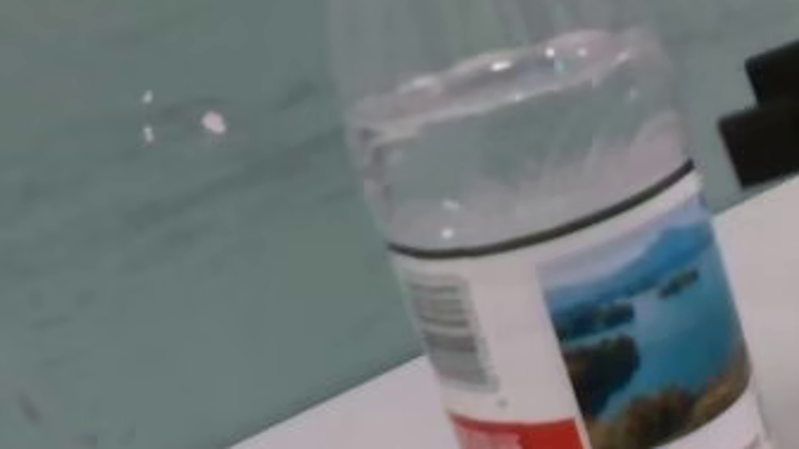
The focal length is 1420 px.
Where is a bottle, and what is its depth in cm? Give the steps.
Location: (502, 65)
Opposite edges: (379, 223), (682, 141)
Apparent size = sqrt((682 - 379)^2 + (223 - 141)^2) = 314 px
Actual size ≈ 5.9 cm
Distance = focal length * actual size / apparent size = 1420 * 5.9 / 314 = 26.7 cm
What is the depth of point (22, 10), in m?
0.518
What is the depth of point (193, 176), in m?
0.552
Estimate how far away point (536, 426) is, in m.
0.271
